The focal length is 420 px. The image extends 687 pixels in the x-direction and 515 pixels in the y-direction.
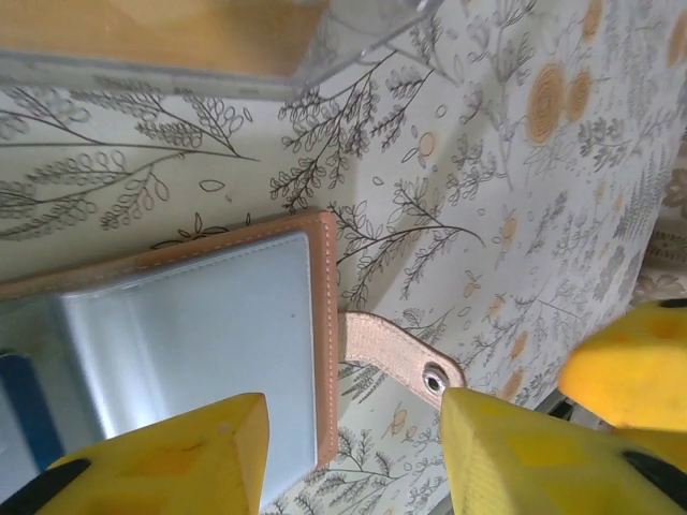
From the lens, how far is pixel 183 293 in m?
0.099

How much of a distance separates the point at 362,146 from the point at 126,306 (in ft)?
0.278

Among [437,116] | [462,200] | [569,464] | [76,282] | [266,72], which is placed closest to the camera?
[569,464]

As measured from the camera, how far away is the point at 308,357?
13.7 cm

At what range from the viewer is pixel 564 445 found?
0.069 meters

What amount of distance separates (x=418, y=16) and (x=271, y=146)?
6.9cm

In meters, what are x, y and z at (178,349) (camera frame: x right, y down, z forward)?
(-0.041, 0.022, 0.102)

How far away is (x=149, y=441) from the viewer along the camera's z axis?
7.1 cm

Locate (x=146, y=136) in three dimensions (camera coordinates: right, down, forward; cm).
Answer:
(-4.5, -2.7, 9.2)

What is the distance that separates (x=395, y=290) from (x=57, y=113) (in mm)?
128

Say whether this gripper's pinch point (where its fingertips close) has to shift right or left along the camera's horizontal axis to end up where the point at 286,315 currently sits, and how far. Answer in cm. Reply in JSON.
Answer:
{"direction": "left", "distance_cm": 2.0}

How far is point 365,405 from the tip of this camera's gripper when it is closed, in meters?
0.096

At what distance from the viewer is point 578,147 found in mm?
259

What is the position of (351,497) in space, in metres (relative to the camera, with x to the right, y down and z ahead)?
(0.002, 0.116, 0.202)

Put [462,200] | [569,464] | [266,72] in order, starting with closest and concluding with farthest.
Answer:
[569,464]
[266,72]
[462,200]

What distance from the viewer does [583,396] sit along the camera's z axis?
11.7cm

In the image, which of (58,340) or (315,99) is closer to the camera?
(58,340)

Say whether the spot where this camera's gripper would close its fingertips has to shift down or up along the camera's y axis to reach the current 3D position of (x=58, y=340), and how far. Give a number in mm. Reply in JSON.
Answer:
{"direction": "up", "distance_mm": 17}

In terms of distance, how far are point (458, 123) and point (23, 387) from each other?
161 mm

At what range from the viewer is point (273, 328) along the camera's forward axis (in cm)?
12.2

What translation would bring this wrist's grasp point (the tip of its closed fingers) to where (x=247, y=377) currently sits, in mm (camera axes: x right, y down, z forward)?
(-31, 0, 27)

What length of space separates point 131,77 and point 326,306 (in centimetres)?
8.5

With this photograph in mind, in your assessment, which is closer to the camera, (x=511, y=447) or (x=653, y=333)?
(x=511, y=447)

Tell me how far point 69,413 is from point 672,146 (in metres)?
0.540

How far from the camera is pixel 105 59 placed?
0.083 m

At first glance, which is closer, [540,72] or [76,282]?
[76,282]

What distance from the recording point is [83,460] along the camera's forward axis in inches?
2.56
